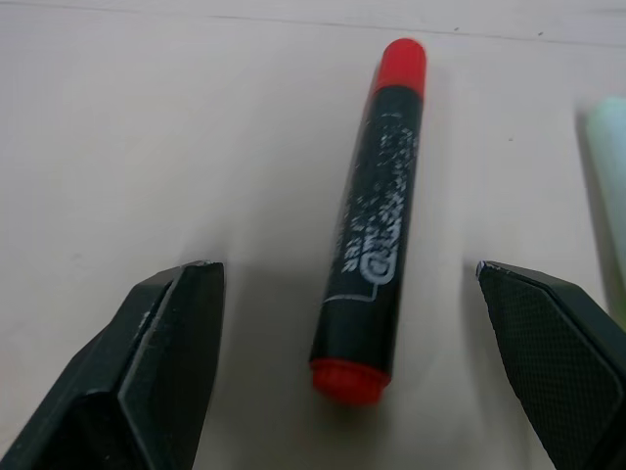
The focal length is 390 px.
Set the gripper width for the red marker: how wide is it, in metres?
About 0.018m, judging by the image.
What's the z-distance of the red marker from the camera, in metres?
Roughly 0.092m.
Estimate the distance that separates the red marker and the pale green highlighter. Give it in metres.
My estimate is 0.092m.
